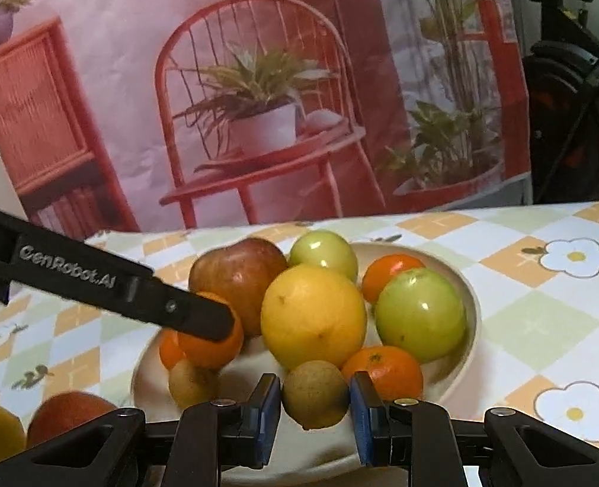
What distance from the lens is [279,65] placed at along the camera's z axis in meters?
0.859

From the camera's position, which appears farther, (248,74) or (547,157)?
(547,157)

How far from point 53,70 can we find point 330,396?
0.854 m

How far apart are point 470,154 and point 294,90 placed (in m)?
0.489

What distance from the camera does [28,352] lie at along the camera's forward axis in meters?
0.360

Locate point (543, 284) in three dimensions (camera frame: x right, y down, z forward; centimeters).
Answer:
(15.5, 2.4, 25.0)

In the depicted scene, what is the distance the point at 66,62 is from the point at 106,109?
0.432 feet

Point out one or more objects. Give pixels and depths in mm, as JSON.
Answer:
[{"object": "small brown fruit", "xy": [316, 393], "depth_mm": 125}]

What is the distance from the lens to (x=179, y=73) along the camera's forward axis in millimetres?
801

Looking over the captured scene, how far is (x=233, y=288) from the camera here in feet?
0.839

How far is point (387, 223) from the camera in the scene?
1.324ft

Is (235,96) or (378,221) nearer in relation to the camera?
(378,221)

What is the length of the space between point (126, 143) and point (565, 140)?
1.102 m

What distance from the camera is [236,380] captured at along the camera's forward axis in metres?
0.245

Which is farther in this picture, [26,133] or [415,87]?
[415,87]

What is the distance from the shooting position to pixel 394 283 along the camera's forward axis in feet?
0.697

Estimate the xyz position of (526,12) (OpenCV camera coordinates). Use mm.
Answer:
(635, -678, 1020)

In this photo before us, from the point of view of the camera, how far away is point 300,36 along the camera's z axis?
850mm
